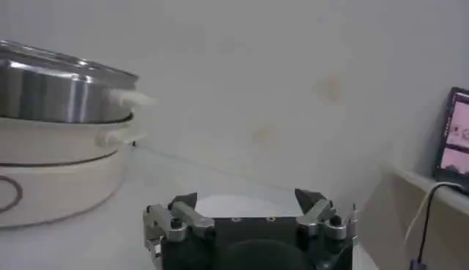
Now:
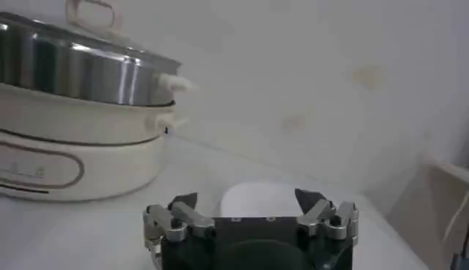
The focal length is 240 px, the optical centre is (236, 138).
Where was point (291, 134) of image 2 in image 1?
[260, 145]
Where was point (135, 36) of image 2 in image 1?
[102, 47]
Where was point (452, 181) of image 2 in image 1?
[410, 188]
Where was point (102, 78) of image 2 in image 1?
[46, 96]
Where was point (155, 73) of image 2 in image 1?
[106, 90]
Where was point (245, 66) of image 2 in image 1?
[213, 78]
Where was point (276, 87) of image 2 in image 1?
[244, 99]
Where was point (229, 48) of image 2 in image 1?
[196, 60]
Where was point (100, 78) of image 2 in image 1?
[44, 96]
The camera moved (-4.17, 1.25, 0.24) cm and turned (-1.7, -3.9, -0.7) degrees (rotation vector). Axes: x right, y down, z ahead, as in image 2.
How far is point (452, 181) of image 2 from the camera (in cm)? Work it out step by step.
Match in image 1: (410, 188)
Lens distortion: small
With the camera's turn undone = (410, 188) rotated by (1.7, 3.9, 0.7) degrees = (434, 185)
Parallax in x = 434 − 452 = -18 px
Pixels from centre = 434 − 236 = 198 px
Depth = (focal length × move right − pixels from centre × move ahead) / parallax = (240 × (-4.17) − 198 × 0.24) / (-18) = (-1000.8 − 47.52) / (-18) = -1048.32 / (-18) = 58.2 cm
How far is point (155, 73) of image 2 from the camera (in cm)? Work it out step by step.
Match in image 1: (106, 90)
Lens distortion: small
With the camera's turn undone = (106, 90) rotated by (1.7, 3.9, 0.7) degrees = (126, 83)
Parallax in x = 126 − 155 = -29 px
Pixels from centre = 126 − 236 = -110 px
Depth = (focal length × move right − pixels from centre × move ahead) / parallax = (240 × (-4.17) − (-110) × 0.24) / (-29) = (-1000.8 − (-26.4)) / (-29) = -974.4 / (-29) = 33.6 cm
